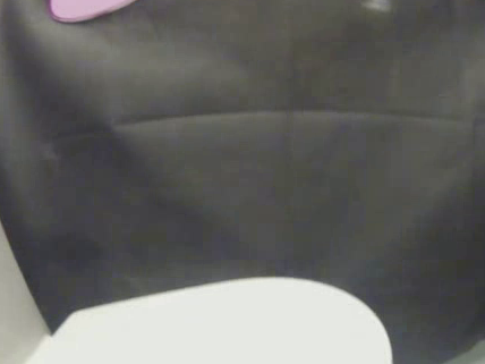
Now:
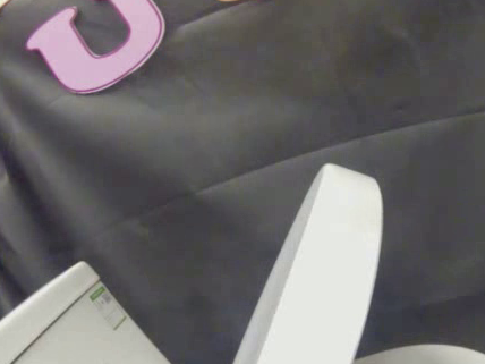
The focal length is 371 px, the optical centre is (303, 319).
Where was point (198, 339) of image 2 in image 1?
[66, 281]
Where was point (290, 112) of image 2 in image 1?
[231, 74]
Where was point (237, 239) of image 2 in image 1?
[132, 184]
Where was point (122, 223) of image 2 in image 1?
[38, 147]
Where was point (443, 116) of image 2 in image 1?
[377, 111]
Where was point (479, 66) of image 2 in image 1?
[435, 75]
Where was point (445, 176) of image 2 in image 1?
[356, 168]
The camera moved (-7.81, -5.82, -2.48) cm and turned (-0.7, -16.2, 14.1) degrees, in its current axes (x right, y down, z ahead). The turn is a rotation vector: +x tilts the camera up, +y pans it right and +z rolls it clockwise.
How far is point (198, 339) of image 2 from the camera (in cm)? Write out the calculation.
Match in image 1: (66, 281)
Lens distortion: too large to triangulate
Estimated depth ~ 88.3 cm
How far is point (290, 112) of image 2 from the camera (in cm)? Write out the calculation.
Match in image 1: (231, 74)
Lens distortion: too large to triangulate
Estimated depth ~ 57.5 cm
